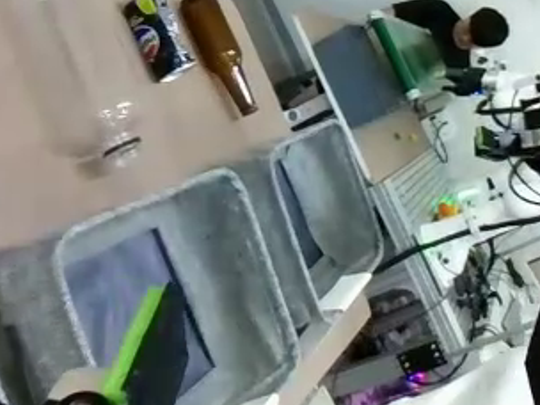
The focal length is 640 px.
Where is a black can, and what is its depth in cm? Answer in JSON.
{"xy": [153, 25], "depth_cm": 76.4}
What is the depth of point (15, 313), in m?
0.40
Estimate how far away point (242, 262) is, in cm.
64.8
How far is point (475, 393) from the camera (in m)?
0.81
